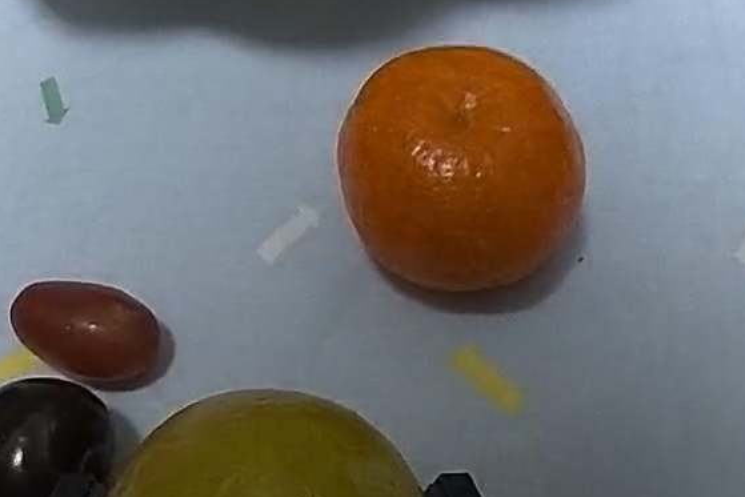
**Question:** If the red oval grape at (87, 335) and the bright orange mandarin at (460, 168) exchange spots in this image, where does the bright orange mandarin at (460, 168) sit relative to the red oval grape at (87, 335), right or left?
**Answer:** left

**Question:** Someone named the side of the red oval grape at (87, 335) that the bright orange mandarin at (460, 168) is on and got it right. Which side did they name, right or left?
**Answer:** right

